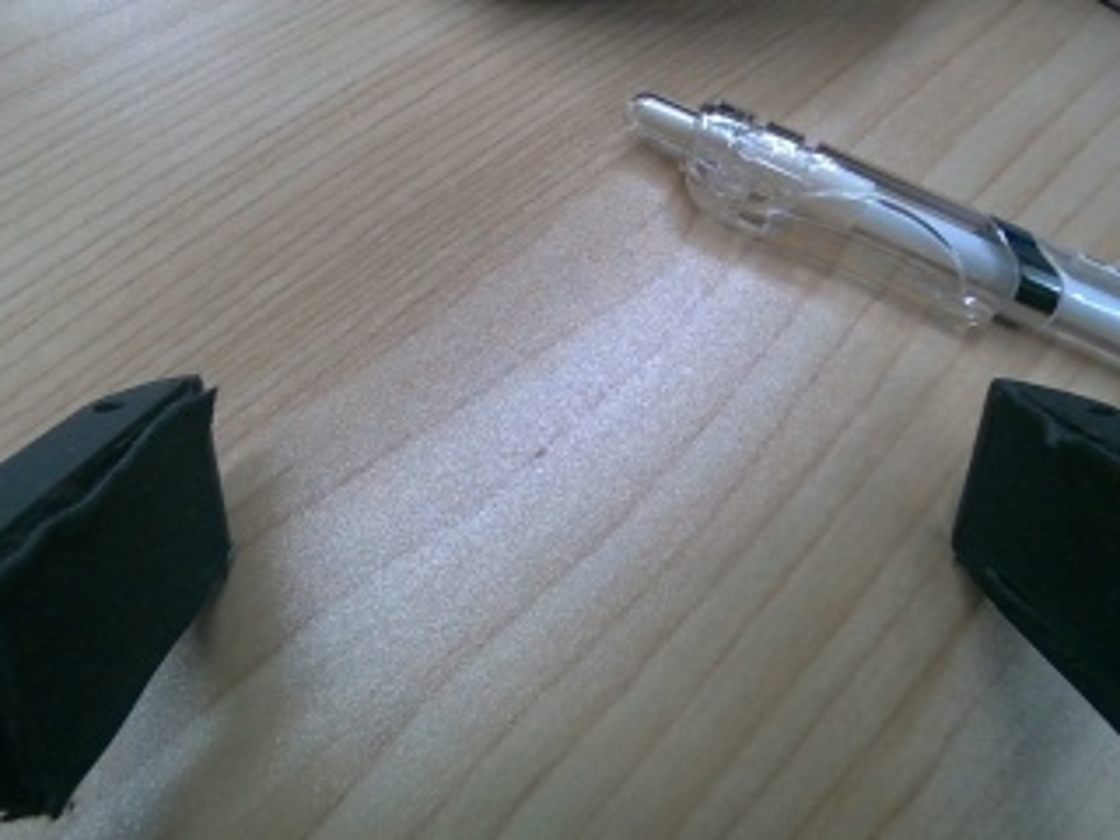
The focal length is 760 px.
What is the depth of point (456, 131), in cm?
12.2
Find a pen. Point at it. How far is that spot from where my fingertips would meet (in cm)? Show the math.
Where the fingertips would meet: at (611, 463), depth ~ 11.2 cm
Pen: at (785, 187), depth ~ 11.0 cm
Forward = object depth - fingertip depth = 11.0 - 11.2 = -0.2 cm
Right of the fingertips ~ 2.5 cm
Down from the fingertips ~ -4.0 cm
Straight-line distance = sqrt(forward**2 + right**2 + down**2) = sqrt((-0.2)**2 + 2.5**2 + (-4.0)**2) = 4.7 cm
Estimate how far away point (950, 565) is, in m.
0.095
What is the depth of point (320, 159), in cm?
12.0
